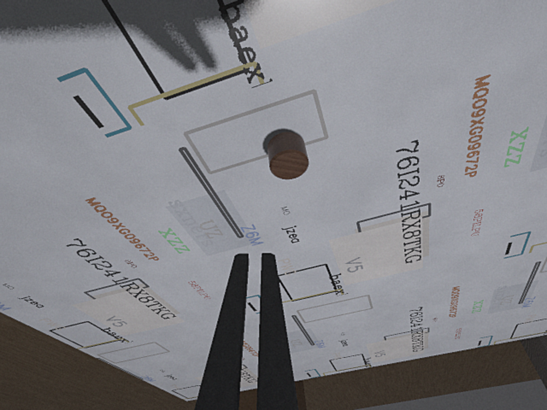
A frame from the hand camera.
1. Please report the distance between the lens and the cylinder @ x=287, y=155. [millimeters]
223 millimetres.
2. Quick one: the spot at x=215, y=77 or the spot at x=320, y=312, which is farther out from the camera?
The spot at x=320, y=312.
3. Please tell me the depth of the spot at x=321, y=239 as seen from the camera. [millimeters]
326 millimetres.
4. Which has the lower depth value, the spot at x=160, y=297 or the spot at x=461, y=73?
The spot at x=461, y=73.
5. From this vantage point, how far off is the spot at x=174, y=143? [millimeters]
234 millimetres.
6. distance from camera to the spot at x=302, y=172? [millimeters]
234 millimetres.
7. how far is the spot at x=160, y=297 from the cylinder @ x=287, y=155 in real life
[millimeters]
239 millimetres.
